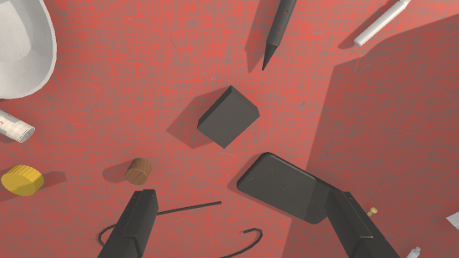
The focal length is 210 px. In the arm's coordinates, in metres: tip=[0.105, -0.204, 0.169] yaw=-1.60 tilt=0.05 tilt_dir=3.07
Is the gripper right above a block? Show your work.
Block: at (228, 117)
Spot straight below the gripper: (233, 111)
Gap right in the image ≈ -0.005 m
Gap up in the image ≈ -0.007 m
Image right, in the arm's axes = (cos(yaw), sin(yaw)) = (cos(-1.60), sin(-1.60)) = (-0.029, -1.000)
Image up, in the arm's axes = (-sin(yaw), cos(yaw)) = (1.000, -0.029)
Move = gap right × image right + gap up × image up = -0.005 × (-0.029, -1.000) + (-0.007) × (1.000, -0.029) = (-0.007, 0.005) m
New position = tip + move = (0.105, -0.204) + (-0.007, 0.005) = (0.098, -0.199) m
Distance to move = √((-0.007)² + 0.005²) = 0.009 m
Lined up (within 0.02 m)? 0.009 < 0.02, so yes
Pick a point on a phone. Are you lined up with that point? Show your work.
Phone: at (286, 188)
Spot straight below the gripper: (233, 111)
Gap right in the image ≈ 0.075 m
Gap up in the image ≈ -0.122 m
Image right, in the arm's axes = (cos(yaw), sin(yaw)) = (cos(-1.60), sin(-1.60)) = (-0.029, -1.000)
Image up, in the arm's axes = (-sin(yaw), cos(yaw)) = (1.000, -0.029)
Move = gap right × image right + gap up × image up = 0.075 × (-0.029, -1.000) + (-0.122) × (1.000, -0.029) = (-0.124, -0.071) m
New position = tip + move = (0.105, -0.204) + (-0.124, -0.071) = (-0.019, -0.275) m
Distance to move = √((-0.124)² + (-0.071)²) = 0.143 m
Lined up (within 0.02 m)? 0.143 ≥ 0.02, so no
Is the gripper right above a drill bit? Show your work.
Drill bit: at (406, 0)
Spot straight below the gripper: (233, 111)
Gap right in the image ≈ 0.144 m
Gap up in the image ≈ 0.096 m
Image right, in the arm's axes = (cos(yaw), sin(yaw)) = (cos(-1.60), sin(-1.60)) = (-0.029, -1.000)
Image up, in the arm's axes = (-sin(yaw), cos(yaw)) = (1.000, -0.029)
Move = gap right × image right + gap up × image up = 0.144 × (-0.029, -1.000) + 0.096 × (1.000, -0.029) = (0.092, -0.147) m
New position = tip + move = (0.105, -0.204) + (0.092, -0.147) = (0.197, -0.351) m
Distance to move = √(0.092² + (-0.147)²) = 0.173 m
Lined up (within 0.02 m)? 0.173 ≥ 0.02, so no
